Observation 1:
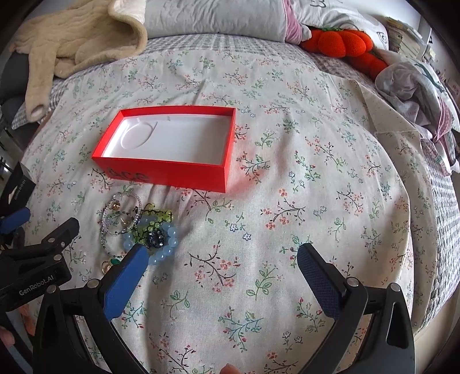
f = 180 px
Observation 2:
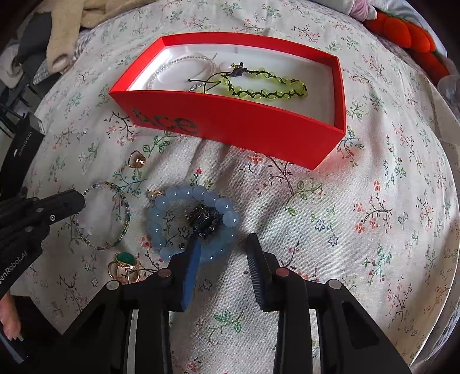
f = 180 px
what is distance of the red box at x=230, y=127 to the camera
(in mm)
approx. 117 millimetres
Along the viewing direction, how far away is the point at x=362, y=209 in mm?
approx. 120 millimetres
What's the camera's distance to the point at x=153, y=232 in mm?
approx. 132 millimetres
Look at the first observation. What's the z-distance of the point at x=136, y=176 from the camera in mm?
approx. 211 millimetres
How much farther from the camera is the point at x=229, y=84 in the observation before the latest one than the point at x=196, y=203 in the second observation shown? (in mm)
215 millimetres
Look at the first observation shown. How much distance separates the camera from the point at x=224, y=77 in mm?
approx. 357 millimetres
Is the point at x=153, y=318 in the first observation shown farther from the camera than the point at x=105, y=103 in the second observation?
no
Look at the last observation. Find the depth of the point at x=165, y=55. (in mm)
approx. 137 millimetres
